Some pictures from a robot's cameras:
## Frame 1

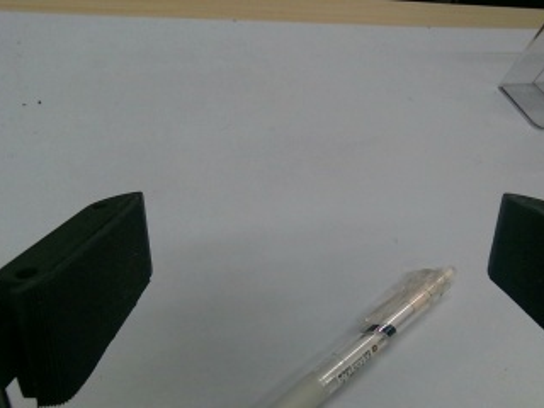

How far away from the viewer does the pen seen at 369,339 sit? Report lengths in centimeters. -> 16.1 centimetres
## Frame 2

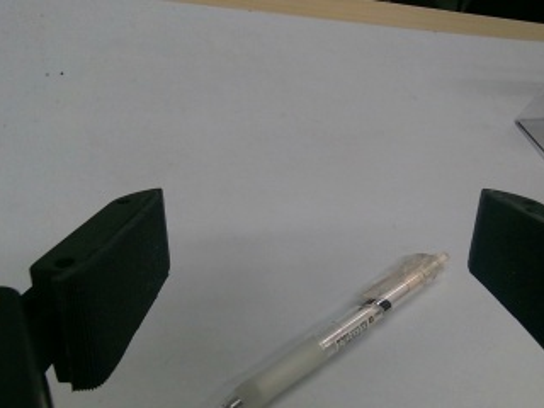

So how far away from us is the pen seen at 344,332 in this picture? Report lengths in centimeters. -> 16.5 centimetres
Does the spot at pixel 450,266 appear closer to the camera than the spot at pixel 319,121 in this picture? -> Yes
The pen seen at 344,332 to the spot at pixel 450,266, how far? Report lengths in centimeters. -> 8.7 centimetres
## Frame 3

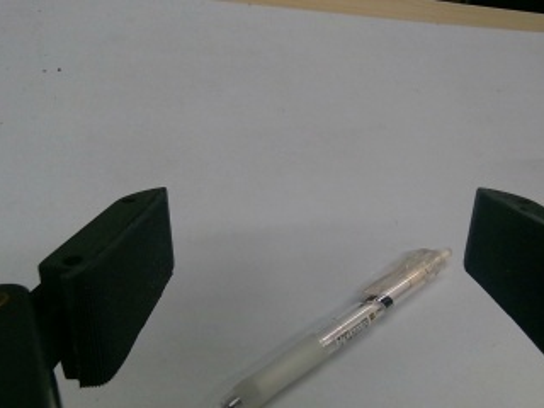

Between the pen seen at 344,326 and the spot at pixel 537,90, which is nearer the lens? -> The pen seen at 344,326
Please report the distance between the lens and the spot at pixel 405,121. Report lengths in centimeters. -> 27.0 centimetres
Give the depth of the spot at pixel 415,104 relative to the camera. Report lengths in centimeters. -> 28.4 centimetres
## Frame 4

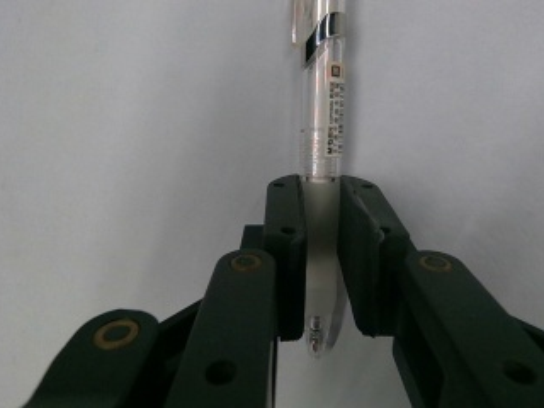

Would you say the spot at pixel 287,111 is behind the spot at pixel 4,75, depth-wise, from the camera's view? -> No
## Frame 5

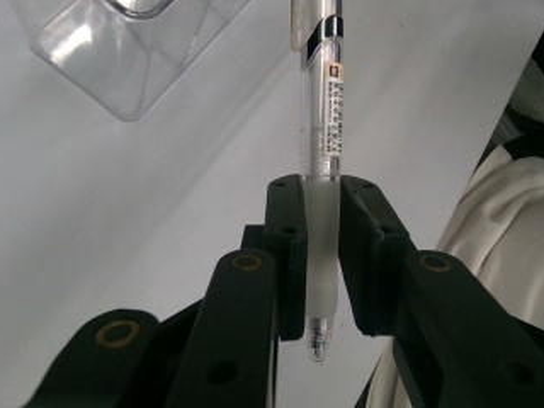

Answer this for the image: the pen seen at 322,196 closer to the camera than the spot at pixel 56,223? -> Yes
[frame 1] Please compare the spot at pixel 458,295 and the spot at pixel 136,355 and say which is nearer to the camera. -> The spot at pixel 136,355
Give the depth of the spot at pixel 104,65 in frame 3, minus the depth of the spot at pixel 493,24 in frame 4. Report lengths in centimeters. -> 15.5 centimetres
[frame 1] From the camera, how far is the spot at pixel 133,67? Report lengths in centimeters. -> 26.0 centimetres
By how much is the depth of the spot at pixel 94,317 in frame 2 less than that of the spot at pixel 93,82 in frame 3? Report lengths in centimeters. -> 16.5 centimetres
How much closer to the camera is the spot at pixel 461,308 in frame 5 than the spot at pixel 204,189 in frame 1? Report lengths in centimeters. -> 14.7 centimetres
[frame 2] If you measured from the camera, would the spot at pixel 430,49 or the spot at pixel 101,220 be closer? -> The spot at pixel 101,220
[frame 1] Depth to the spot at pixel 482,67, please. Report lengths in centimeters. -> 33.2 centimetres
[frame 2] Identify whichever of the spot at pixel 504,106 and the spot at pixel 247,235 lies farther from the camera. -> The spot at pixel 504,106
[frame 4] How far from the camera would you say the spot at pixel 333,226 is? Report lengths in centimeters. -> 9.3 centimetres
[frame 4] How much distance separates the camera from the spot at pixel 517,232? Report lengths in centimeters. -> 9.7 centimetres
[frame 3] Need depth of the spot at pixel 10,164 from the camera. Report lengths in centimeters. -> 19.1 centimetres
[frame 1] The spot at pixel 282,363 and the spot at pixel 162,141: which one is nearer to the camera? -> The spot at pixel 282,363
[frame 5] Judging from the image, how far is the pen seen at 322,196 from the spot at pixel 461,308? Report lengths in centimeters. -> 4.6 centimetres
